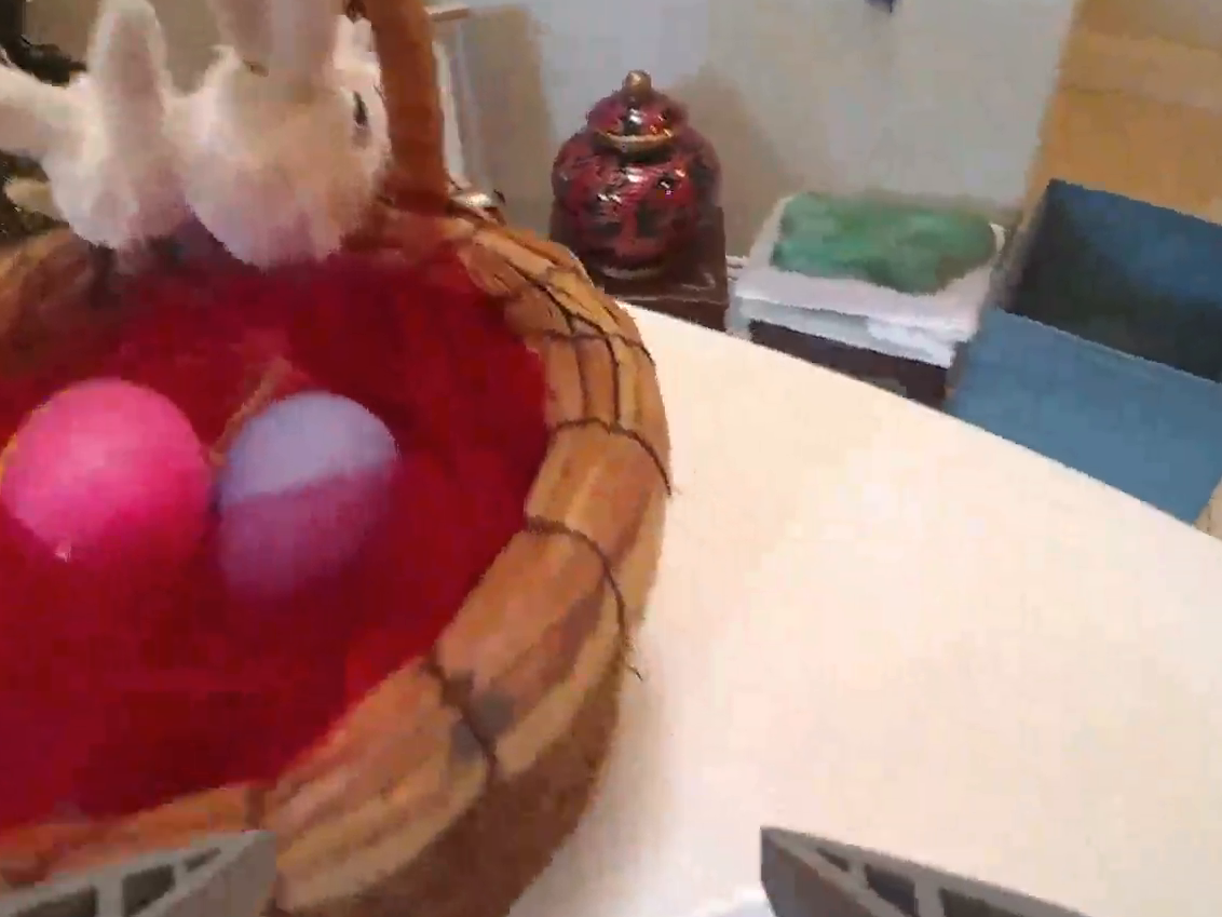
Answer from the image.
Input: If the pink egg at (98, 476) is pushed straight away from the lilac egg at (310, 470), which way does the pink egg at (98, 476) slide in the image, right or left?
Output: Left.
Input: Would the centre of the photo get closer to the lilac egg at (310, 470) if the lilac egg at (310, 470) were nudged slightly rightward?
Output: Yes.
